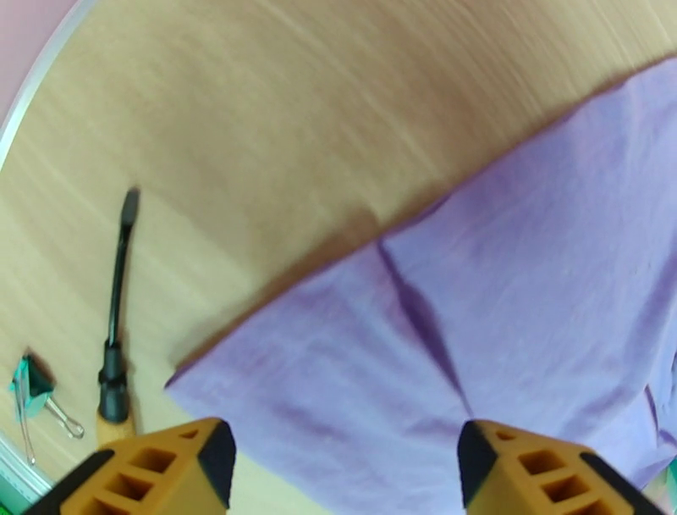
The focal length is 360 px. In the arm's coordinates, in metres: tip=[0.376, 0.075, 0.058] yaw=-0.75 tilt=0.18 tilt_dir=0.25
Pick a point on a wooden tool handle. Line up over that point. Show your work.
Wooden tool handle: at (109, 431)
Spot straight below the gripper: (335, 347)
Error right in the image ~ -0.111 m
Error up in the image ~ -0.042 m
Image right, in the arm's axes = (cos(yaw), sin(yaw)) = (cos(-0.75), sin(-0.75)) = (0.732, -0.682)
Image up, in the arm's axes = (-sin(yaw), cos(yaw)) = (0.682, 0.732)
Move = error right * image right + error up * image up = -0.111 * (0.732, -0.682) + (-0.042) * (0.682, 0.732) = (-0.110, 0.045) m
New position = tip + move = (0.376, 0.075) + (-0.110, 0.045) = (0.266, 0.120) m
Length of the move = sqrt((-0.110)**2 + 0.045**2) = 0.119 m
Lined up already (within 0.02 m)? 0.119 >= 0.02, so no
